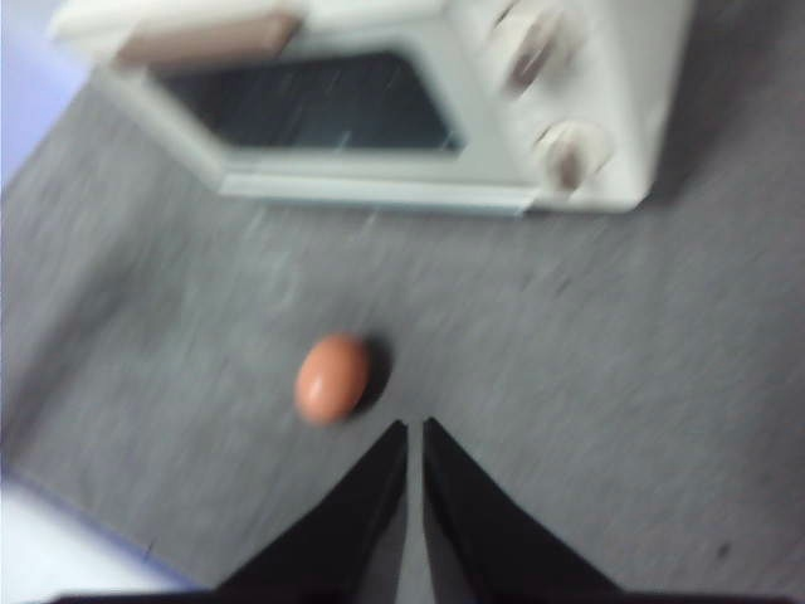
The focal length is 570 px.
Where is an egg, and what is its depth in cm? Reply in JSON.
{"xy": [333, 371], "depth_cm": 35.3}
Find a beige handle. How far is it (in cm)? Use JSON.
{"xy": [264, 37], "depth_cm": 27.6}
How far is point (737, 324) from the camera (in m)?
0.305
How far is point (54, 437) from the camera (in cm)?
48.2
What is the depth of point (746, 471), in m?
0.271
